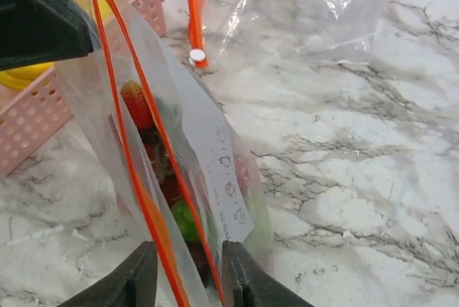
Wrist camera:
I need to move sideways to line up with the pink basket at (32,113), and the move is seven inches to the left.
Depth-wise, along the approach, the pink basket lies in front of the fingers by ten inches.
